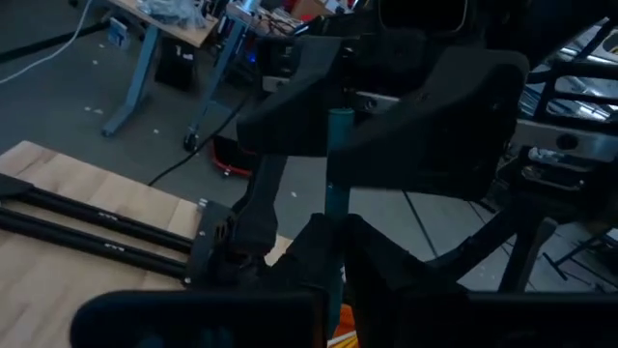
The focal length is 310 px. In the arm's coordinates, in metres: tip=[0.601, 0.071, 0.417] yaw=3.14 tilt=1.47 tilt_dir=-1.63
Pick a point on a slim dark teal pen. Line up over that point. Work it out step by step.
Slim dark teal pen: pixel (336, 201)
Spot straight below the gripper: (339, 231)
Offset right in the picture ≈ -0.009 m
Offset up in the picture ≈ -0.004 m
Picture right, in the arm's axes = (cos(yaw), sin(yaw)) = (cos(3.14), sin(3.14)) = (-1.000, 0.002)
Picture up, in the arm's axes = (-sin(yaw), cos(yaw)) = (-0.002, -1.000)
Move = offset right × picture right + offset up × picture up = -0.009 × (-1.000, 0.002) + (-0.004) × (-0.002, -1.000) = (0.009, 0.004) m
Target = tip + move = (0.601, 0.071) + (0.009, 0.004) = (0.610, 0.075) m
Length of the move = √(0.009² + 0.004²) = 0.010 m
Lined up before moving (within 0.02 m)? 0.010 < 0.02, so yes
